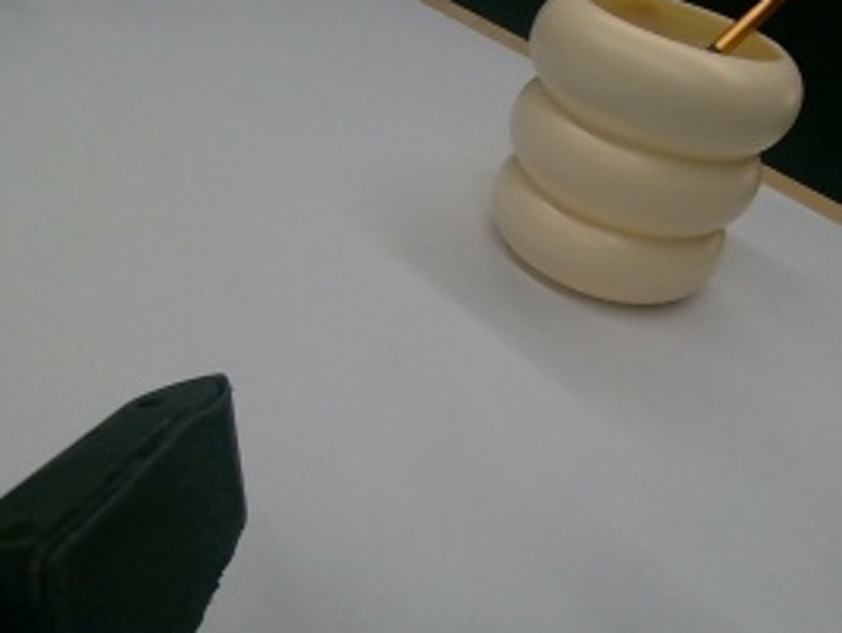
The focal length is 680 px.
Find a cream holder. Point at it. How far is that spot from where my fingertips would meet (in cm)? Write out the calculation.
Where the fingertips would meet: at (553, 393), depth ≈ 11.2 cm
Cream holder: at (646, 139), depth ≈ 23.2 cm
Forward = object depth − fingertip depth = 23.2 − 11.2 = 12.0 cm
Right of the fingertips ≈ 4.1 cm
Down from the fingertips ≈ -8.0 cm
Total distance = √(forward² + right² + down²) = √(12.0² + 4.1² + (-8.0)²) = 15.0 cm
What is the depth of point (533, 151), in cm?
25.5
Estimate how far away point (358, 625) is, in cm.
15.2
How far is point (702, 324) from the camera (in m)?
0.286
